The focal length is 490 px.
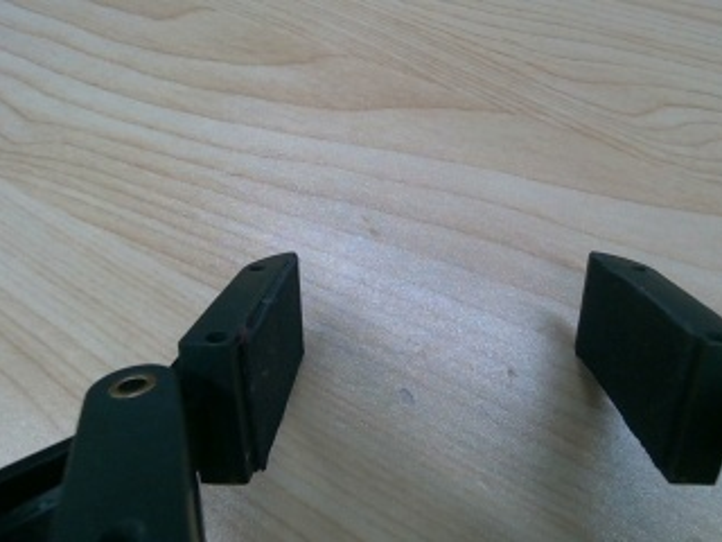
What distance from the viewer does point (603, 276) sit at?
3.21 inches

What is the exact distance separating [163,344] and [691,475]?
0.335ft

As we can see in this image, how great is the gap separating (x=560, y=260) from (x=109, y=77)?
0.468 feet

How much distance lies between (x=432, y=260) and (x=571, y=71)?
7.9cm

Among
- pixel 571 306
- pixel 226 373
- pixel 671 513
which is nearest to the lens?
pixel 226 373

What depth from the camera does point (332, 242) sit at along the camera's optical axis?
121 millimetres

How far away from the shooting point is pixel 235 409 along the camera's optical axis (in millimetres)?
66

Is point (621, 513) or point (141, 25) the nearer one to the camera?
point (621, 513)

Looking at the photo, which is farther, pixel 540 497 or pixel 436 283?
pixel 436 283

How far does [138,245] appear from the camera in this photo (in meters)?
0.125

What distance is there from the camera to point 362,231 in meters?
0.122

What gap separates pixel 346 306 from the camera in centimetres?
11.3

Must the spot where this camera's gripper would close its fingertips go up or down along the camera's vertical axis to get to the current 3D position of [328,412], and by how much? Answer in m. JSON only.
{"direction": "down", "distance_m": 0.023}

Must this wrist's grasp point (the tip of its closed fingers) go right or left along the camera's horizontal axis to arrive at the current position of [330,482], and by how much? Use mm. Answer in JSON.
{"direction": "left", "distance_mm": 24}

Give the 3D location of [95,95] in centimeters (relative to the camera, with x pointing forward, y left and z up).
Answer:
(15.2, 7.9, 5.2)

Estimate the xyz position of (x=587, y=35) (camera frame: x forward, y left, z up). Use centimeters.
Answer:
(15.0, -7.3, 7.5)

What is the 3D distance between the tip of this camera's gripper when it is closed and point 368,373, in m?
0.023

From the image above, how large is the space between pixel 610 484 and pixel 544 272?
47 mm

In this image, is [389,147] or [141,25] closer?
[389,147]

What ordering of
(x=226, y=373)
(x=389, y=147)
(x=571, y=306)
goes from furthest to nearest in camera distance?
(x=389, y=147) → (x=571, y=306) → (x=226, y=373)

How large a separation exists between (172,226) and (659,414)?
11.3cm

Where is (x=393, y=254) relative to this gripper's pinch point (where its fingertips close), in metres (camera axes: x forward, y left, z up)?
(0.007, 0.010, 0.011)

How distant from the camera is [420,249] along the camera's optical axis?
0.388 feet

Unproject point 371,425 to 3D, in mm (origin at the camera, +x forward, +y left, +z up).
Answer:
(100, -2, -31)

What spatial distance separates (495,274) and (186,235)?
0.076 m

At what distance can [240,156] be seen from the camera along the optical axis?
137 millimetres

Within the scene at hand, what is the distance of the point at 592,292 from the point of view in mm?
85
